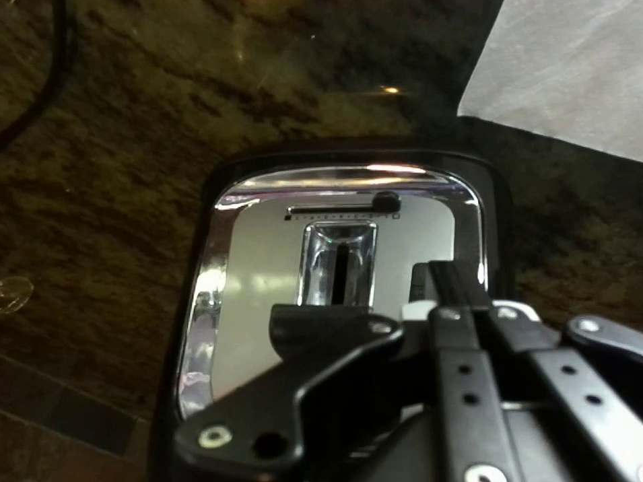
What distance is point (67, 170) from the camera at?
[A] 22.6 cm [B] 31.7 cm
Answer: B
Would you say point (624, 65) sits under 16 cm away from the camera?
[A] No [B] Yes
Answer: A
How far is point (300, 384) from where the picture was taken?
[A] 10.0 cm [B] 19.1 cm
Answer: A
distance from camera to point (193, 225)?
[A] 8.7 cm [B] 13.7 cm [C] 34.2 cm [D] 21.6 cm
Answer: C
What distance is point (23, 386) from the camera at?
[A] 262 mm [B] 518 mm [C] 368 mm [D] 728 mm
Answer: B
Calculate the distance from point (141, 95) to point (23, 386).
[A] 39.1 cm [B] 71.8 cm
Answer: A
